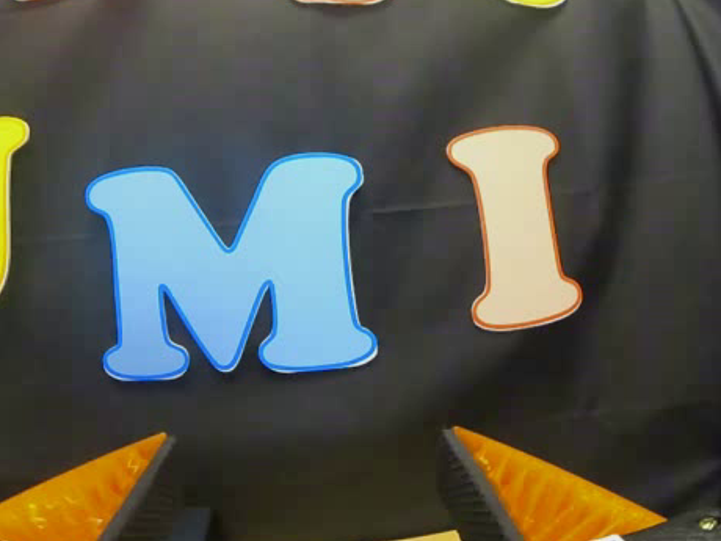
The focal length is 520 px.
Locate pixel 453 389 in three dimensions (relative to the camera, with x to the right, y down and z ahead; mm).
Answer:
(125, 177, 632)

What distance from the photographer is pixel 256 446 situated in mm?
590

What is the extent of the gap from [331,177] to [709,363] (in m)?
0.687

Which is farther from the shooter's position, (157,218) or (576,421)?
(576,421)

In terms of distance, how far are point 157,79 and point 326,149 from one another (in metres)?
0.238

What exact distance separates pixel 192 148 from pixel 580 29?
0.627m

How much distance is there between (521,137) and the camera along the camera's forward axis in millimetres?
634

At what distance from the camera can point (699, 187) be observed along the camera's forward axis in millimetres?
637

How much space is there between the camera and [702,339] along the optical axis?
0.655 metres

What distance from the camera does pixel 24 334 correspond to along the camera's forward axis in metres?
0.518

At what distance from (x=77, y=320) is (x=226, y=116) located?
340 mm

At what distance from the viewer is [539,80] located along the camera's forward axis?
64.3 cm

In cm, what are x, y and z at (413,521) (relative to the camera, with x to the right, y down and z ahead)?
(8.7, 41.5, 64.2)

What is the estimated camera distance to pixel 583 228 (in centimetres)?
64.9

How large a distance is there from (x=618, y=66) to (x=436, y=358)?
57.1 cm

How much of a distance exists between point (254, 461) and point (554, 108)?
0.678 metres

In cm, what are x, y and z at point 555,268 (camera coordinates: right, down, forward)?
(26.6, 0.1, 64.4)

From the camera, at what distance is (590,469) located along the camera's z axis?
2.218 feet

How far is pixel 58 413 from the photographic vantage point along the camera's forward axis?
1.756 feet
